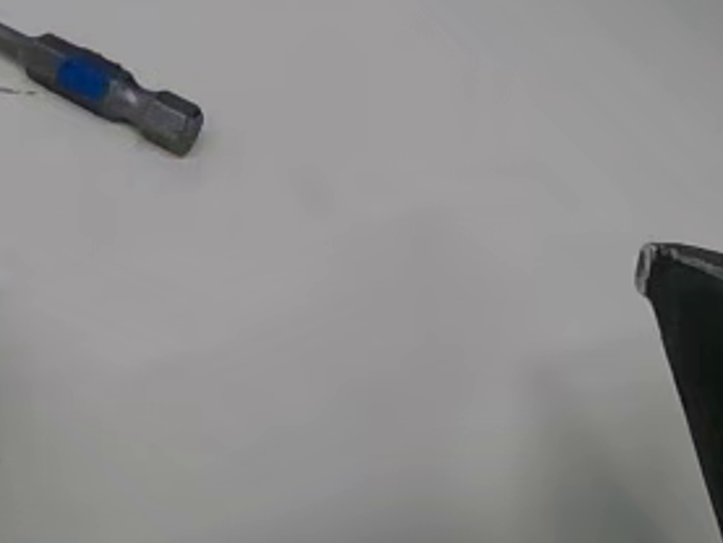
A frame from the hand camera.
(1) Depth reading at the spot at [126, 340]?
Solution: Roughly 0.117 m from the viewpoint.
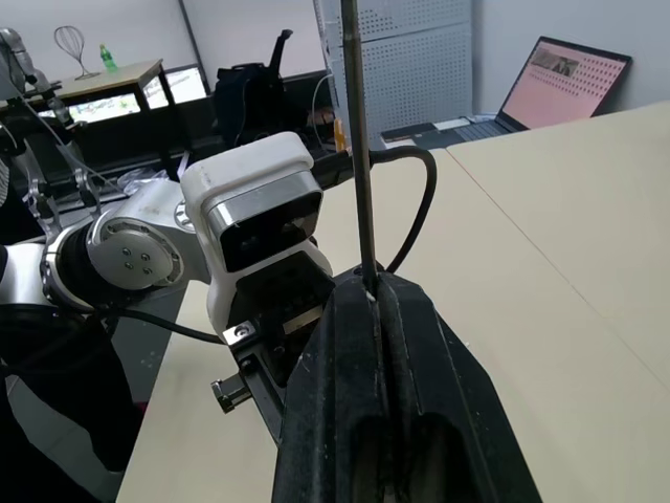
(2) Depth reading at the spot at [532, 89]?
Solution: Roughly 1.042 m from the viewpoint.
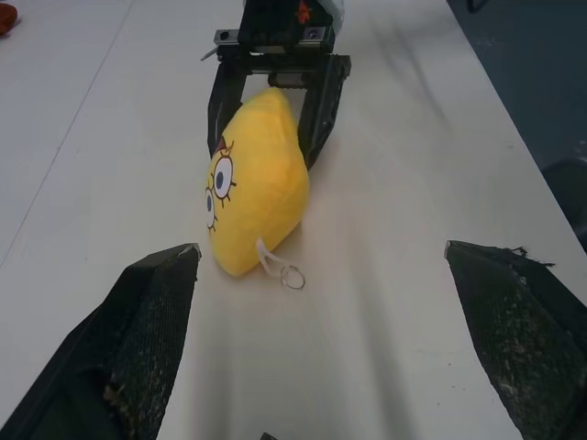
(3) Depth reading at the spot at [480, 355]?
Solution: Roughly 0.086 m from the viewpoint.
